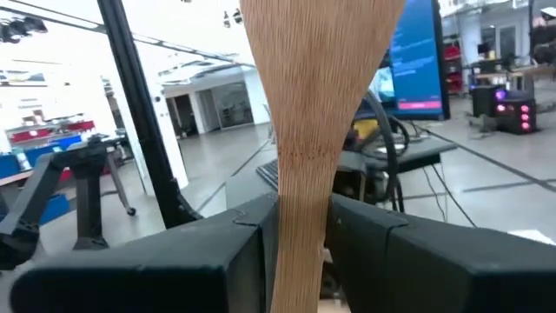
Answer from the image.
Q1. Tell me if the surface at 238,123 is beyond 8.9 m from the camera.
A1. no

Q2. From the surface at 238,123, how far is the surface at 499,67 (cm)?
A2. approx. 458.2 cm

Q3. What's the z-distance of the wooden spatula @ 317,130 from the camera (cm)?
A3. approx. 10.2 cm

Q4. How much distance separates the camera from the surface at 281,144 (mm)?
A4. approx. 104 mm

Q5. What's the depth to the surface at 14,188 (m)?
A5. approx. 2.562 m

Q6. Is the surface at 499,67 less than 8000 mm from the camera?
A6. yes

